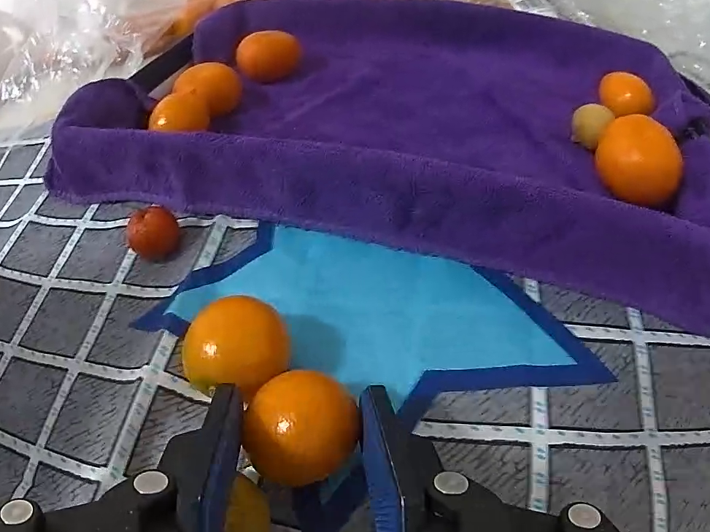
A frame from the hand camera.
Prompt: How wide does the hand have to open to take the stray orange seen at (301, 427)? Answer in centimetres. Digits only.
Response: 3.0

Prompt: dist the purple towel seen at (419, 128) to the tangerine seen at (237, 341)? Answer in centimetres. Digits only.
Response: 15.1

